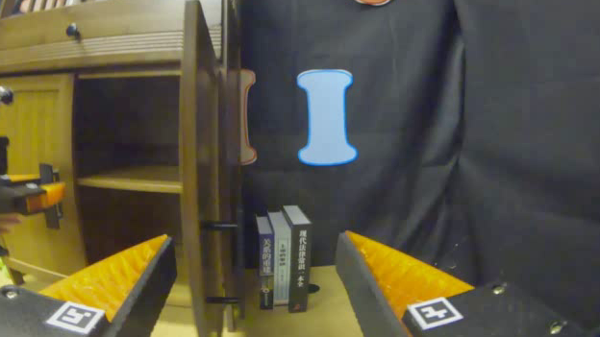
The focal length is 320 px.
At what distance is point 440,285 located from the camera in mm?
105

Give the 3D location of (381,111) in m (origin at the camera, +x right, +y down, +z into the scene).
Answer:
(0.233, -0.173, 0.836)

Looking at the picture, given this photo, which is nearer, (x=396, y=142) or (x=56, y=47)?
(x=56, y=47)

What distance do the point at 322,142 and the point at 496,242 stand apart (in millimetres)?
614

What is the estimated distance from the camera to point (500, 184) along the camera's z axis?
0.73 metres

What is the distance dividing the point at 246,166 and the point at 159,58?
447mm

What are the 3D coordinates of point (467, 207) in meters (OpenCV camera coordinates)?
(0.512, 0.158, 0.842)

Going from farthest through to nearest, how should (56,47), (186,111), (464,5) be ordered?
(464,5) > (56,47) > (186,111)

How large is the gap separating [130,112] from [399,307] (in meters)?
0.85

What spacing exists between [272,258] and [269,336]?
191 millimetres

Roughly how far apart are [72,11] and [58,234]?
0.48 metres

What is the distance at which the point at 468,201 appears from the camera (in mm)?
839

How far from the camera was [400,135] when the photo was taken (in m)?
0.85

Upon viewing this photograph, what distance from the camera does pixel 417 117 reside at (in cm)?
85.1

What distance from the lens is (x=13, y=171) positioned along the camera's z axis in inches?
16.15

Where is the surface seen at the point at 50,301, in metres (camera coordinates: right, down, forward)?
(-0.075, 0.055, 0.066)

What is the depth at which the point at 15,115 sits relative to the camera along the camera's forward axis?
38.7 centimetres

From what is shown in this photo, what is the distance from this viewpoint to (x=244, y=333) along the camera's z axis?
0.53m

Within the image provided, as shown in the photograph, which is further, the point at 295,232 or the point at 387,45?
the point at 387,45

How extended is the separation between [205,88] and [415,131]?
75.3 cm

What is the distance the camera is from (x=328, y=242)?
877mm

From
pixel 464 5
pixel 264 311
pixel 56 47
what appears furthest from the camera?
pixel 464 5

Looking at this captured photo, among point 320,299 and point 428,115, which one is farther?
point 428,115
